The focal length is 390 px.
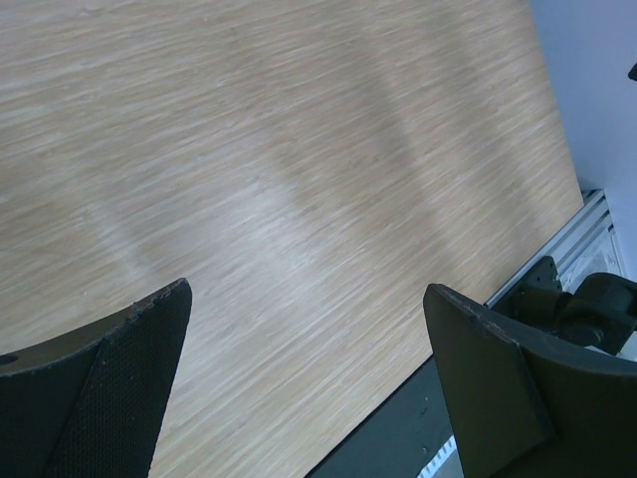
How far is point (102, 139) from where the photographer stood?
30.2 centimetres

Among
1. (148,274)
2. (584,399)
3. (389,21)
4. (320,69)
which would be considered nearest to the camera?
(584,399)

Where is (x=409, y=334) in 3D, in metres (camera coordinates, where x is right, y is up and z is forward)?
(0.107, -0.110, 0.464)

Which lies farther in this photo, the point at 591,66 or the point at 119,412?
the point at 591,66

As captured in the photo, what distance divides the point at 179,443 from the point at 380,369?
0.221 m

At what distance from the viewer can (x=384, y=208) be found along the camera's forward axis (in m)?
0.445

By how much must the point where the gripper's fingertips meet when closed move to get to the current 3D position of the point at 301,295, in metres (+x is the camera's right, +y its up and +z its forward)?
(-0.015, -0.036, 0.242)

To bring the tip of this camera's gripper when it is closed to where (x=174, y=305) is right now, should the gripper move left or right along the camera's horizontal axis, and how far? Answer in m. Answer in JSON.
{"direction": "left", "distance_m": 0.045}

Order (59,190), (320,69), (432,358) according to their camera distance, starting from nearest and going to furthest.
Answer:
(59,190) → (320,69) → (432,358)

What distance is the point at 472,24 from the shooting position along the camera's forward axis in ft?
1.706

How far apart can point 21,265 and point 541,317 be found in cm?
56.0

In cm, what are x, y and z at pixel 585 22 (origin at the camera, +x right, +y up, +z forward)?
(40.1, 32.9, 58.2)

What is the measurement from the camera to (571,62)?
2.033 ft

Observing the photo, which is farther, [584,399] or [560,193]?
[560,193]

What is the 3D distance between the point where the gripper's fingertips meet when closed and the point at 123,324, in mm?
69

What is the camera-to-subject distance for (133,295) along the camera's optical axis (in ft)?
1.030

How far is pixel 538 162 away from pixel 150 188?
1.832 feet

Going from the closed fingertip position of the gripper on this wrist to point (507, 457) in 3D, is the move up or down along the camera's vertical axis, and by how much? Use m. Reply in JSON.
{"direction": "down", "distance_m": 0.031}

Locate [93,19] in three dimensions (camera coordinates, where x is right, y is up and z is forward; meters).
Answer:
(-0.175, 0.171, 0.299)

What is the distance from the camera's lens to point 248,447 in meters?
0.362

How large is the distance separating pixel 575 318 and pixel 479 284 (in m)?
0.117

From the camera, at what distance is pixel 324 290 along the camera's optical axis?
405 mm

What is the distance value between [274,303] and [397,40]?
13.12 inches

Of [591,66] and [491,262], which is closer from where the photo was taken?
[491,262]

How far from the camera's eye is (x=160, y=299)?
121mm

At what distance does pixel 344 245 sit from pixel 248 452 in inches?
8.70

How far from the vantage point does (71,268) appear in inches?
11.48
